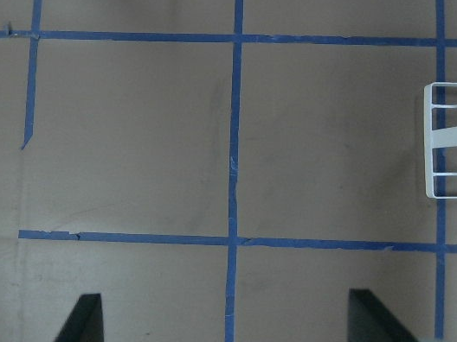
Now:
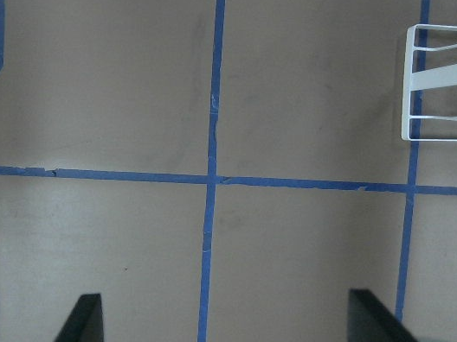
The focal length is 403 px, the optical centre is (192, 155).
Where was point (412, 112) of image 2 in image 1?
[435, 169]
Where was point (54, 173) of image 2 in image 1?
[77, 236]
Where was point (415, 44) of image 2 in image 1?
[433, 102]
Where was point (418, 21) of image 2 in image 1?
[434, 79]
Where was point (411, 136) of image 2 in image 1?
[436, 194]
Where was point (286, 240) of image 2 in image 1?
[312, 304]
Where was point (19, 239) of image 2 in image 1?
[43, 303]
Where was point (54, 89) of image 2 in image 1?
[80, 155]
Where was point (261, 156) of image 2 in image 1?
[282, 217]
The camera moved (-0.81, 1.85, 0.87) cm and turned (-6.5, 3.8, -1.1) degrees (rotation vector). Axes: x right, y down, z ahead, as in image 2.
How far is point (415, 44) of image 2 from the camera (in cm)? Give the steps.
Match in image 1: (433, 102)
Lens distortion: small
Corrected for the turn = (433, 102) rotated by (6.5, -3.8, 1.1) degrees = (404, 62)
Disparity in y = 62 - 44 = 18 px
Pixels from centre = 62 - 155 = -93 px
Depth = (focal length * move down - pixels from centre * move ahead) / disparity = (403 * 1.85 - (-93) * 0.87) / 18 = (745.55 - (-80.91)) / 18 = 826.46 / 18 = 45.9 cm
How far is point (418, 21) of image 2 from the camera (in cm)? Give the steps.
Match in image 1: (434, 79)
Lens distortion: small
Corrected for the turn = (434, 79) rotated by (6.5, -3.8, 1.1) degrees = (407, 39)
Disparity in y = 39 - 21 = 18 px
Pixels from centre = 39 - 155 = -116 px
Depth = (focal length * move down - pixels from centre * move ahead) / disparity = (403 * 1.85 - (-116) * 0.87) / 18 = (745.55 - (-100.92)) / 18 = 846.47 / 18 = 47.0 cm
